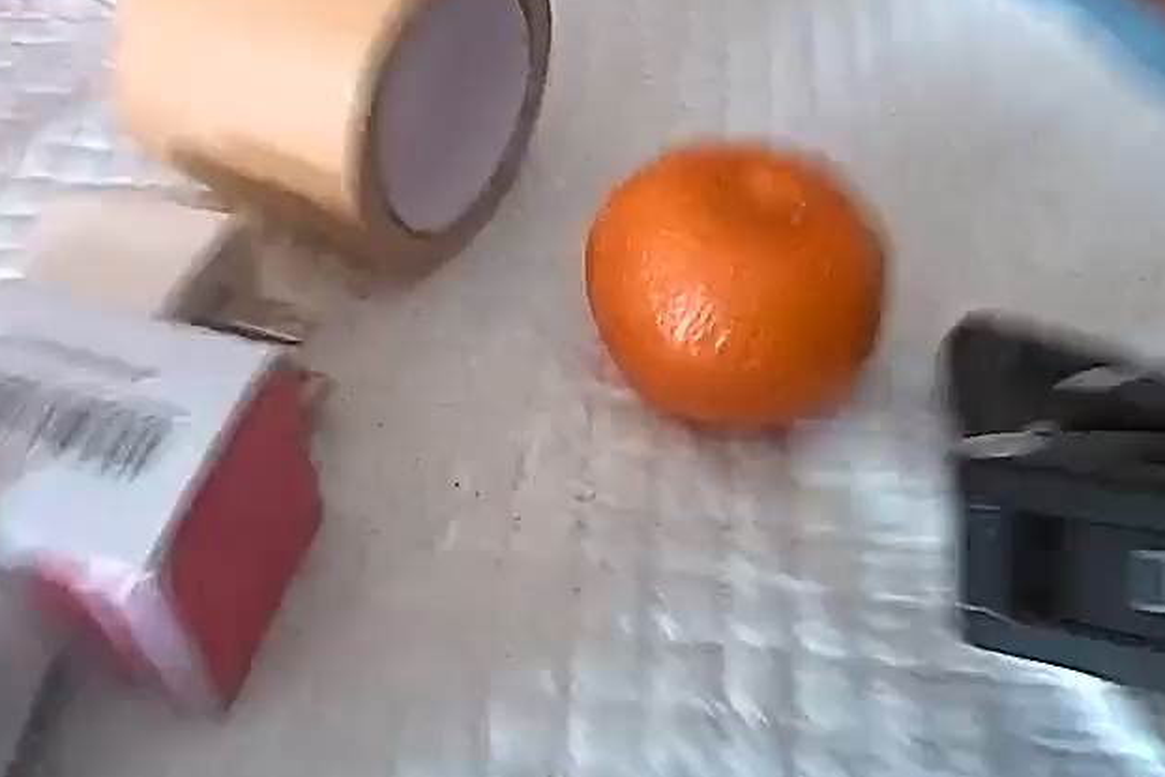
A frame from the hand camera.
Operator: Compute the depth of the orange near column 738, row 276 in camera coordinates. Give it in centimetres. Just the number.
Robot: 15.2
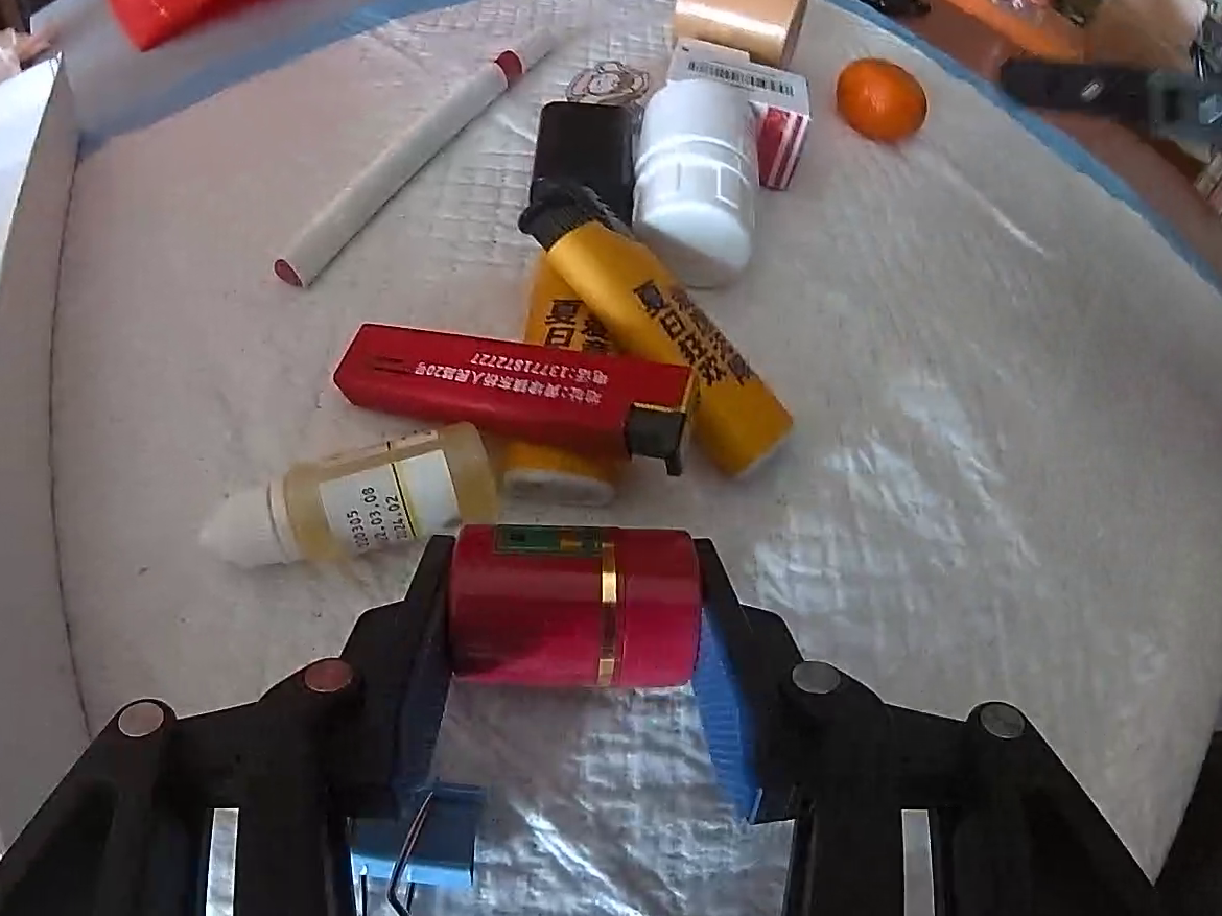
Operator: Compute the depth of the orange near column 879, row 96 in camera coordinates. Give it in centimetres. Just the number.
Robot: 22.6
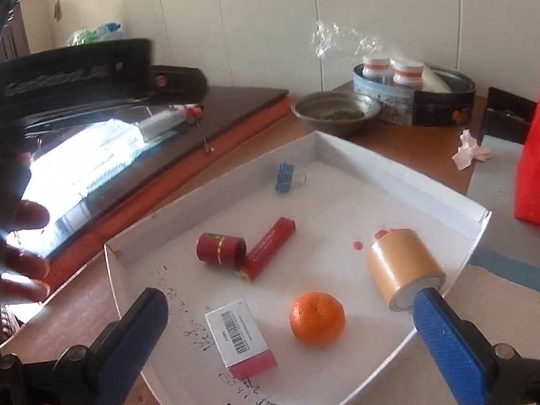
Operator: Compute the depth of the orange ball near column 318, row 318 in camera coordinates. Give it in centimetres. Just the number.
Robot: 19.4
